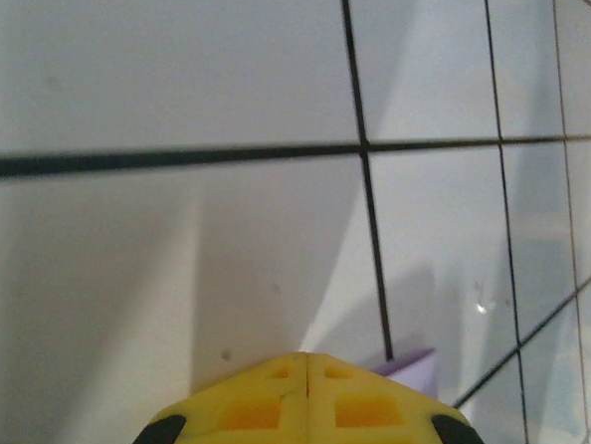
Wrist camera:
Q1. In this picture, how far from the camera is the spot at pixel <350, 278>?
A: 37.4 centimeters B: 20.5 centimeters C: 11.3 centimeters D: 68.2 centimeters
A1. C

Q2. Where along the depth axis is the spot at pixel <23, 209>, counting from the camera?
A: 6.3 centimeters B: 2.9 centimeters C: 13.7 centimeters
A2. A

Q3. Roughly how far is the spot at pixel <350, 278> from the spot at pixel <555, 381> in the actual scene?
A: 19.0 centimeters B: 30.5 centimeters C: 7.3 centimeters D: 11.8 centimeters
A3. A

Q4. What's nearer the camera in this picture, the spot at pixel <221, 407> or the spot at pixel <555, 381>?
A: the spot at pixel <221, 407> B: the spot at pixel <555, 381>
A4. A

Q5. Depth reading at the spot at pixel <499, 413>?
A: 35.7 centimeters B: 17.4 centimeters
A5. B

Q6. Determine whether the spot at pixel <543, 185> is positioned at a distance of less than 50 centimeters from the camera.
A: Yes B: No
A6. A

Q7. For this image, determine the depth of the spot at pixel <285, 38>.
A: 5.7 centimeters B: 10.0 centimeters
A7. B

